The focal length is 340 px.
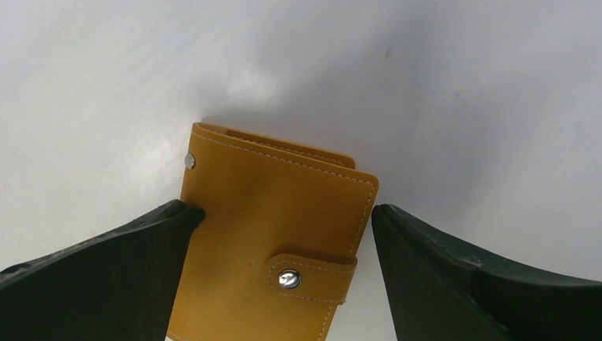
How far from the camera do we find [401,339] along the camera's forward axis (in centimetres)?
11.7

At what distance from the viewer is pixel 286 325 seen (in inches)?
5.90

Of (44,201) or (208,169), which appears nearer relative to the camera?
(208,169)

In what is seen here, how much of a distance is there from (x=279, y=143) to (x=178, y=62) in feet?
0.18

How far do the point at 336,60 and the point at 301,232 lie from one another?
0.238 feet

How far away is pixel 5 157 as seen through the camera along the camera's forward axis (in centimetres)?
14.9

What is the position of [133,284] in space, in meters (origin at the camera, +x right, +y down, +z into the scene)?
(-0.047, 0.032, 0.093)

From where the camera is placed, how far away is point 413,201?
0.16 metres

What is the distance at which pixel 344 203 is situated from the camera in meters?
0.14

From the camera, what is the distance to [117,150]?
14.9cm

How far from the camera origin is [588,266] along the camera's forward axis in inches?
6.70

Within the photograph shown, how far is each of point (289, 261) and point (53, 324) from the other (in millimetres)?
89

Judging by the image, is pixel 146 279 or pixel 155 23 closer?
pixel 146 279

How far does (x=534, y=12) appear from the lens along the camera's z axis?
0.455 ft

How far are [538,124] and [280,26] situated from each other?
4.71 inches

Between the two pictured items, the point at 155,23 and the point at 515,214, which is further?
the point at 515,214

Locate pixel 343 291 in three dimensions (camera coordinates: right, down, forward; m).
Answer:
(0.018, 0.051, 0.144)

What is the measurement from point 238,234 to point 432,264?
0.251 ft

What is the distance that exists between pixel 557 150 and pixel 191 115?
6.44 inches

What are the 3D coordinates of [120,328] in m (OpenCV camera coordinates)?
(-0.047, 0.041, 0.086)

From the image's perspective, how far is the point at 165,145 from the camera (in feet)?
0.49

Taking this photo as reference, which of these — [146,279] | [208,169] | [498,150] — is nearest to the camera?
[146,279]

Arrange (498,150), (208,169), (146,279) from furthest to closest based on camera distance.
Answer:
(498,150) > (208,169) > (146,279)
